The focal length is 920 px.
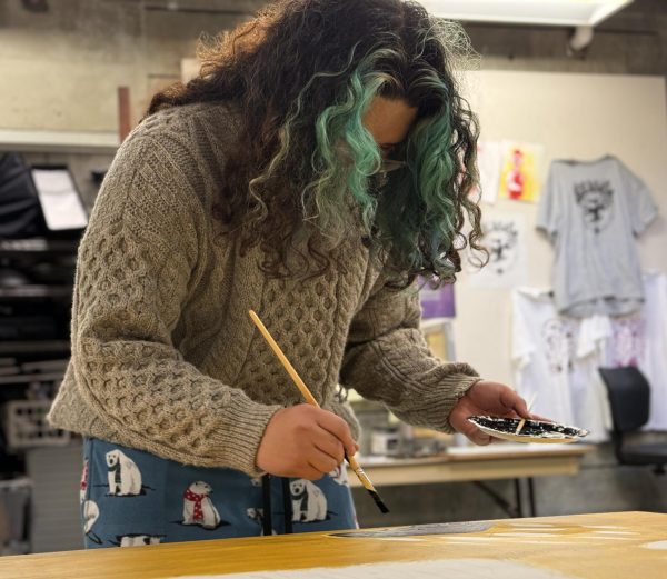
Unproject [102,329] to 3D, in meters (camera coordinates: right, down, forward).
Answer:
(-0.26, 0.05, 1.05)

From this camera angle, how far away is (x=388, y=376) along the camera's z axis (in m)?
1.42

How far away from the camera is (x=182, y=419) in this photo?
998mm

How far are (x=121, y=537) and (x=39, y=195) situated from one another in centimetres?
357

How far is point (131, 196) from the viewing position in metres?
1.09

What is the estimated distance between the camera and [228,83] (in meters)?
1.20

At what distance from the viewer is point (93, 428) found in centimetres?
115

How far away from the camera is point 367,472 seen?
3492 mm

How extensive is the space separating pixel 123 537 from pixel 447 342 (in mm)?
2467

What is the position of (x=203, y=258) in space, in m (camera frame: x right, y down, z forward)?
(-0.16, -0.04, 1.14)

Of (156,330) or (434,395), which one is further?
(434,395)

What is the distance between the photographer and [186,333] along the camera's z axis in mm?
1214

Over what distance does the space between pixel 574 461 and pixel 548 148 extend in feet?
6.63

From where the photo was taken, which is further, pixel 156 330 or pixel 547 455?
pixel 547 455

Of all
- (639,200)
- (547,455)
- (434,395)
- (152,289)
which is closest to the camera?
(152,289)

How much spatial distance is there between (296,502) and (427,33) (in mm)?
635

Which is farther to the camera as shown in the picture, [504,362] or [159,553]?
[504,362]

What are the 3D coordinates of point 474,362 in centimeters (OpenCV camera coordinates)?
(73, 38, 477)

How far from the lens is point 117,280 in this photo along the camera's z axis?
1.06m

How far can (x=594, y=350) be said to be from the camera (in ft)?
16.0

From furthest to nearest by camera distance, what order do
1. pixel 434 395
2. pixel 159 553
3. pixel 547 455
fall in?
pixel 547 455 > pixel 434 395 > pixel 159 553

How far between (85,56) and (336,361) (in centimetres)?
406

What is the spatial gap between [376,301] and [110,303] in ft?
1.70
